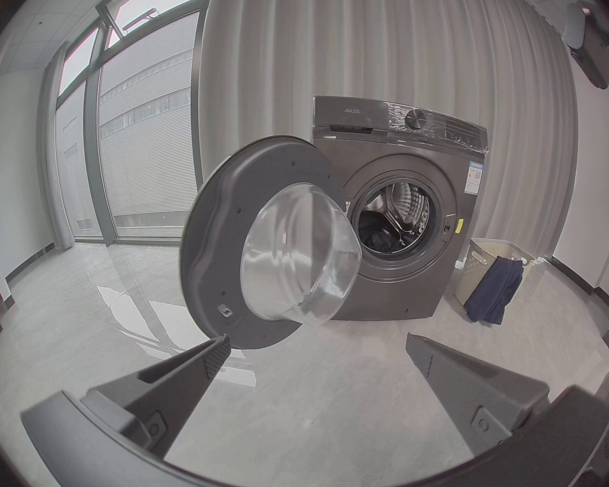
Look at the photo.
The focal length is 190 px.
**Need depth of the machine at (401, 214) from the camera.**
791mm

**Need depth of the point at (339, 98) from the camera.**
425mm

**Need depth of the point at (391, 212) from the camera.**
812mm

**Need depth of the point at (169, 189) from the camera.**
1284mm

